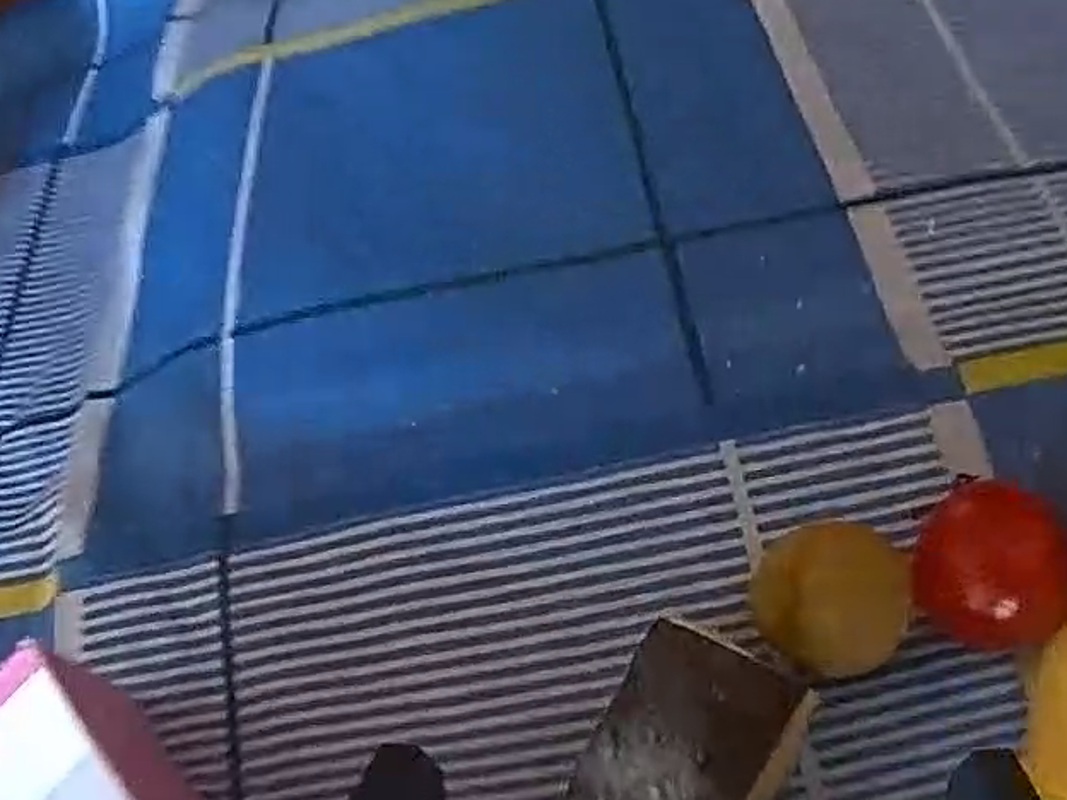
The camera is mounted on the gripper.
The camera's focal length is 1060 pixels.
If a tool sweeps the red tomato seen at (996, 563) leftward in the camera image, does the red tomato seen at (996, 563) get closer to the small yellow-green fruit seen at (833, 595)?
Yes.
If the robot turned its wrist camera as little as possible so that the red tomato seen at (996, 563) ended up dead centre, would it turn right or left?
Right.
